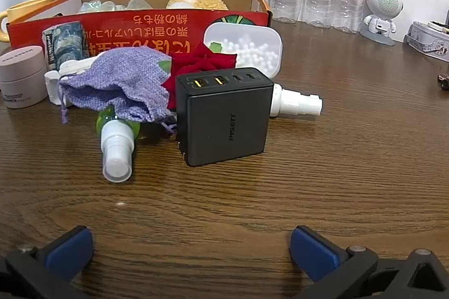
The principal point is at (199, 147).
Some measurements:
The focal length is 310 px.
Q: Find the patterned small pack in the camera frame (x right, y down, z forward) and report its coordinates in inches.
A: -5.4, -4.9, 11.3
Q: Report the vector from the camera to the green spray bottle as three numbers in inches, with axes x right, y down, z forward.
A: -1.8, -0.3, 7.0
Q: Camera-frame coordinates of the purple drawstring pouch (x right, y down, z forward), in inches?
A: -1.9, -1.9, 7.8
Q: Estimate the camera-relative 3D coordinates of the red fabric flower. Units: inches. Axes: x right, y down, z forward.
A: 0.2, -2.5, 8.2
